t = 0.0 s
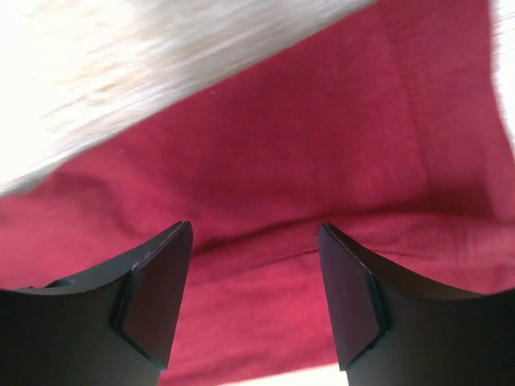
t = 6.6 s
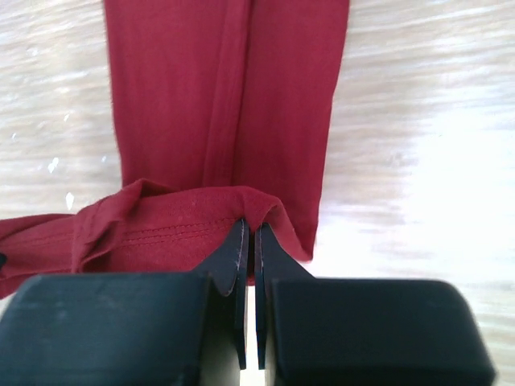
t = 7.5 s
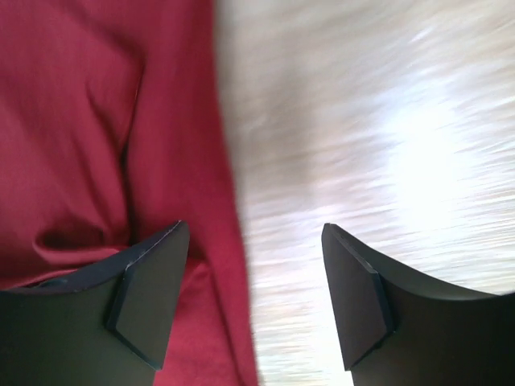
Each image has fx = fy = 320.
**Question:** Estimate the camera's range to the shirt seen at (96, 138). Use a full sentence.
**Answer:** The camera sees the shirt seen at (96, 138) at a depth of 18.8 cm.

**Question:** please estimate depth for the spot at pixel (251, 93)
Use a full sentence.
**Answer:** The spot at pixel (251, 93) sits 17.2 cm from the camera.

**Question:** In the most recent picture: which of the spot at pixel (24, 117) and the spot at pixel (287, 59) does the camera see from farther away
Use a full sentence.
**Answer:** Of the spot at pixel (24, 117) and the spot at pixel (287, 59), the more remote from the camera is the spot at pixel (24, 117).

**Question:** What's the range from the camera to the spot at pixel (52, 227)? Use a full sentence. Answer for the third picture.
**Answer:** The camera depth at the spot at pixel (52, 227) is 21.8 cm.

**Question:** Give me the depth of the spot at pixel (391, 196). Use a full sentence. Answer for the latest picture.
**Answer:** The spot at pixel (391, 196) sits 18.0 cm from the camera.

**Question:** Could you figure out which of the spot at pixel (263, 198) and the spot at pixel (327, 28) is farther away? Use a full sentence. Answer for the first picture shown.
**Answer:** Looking at the spot at pixel (263, 198) and the spot at pixel (327, 28), the one further back is the spot at pixel (263, 198).

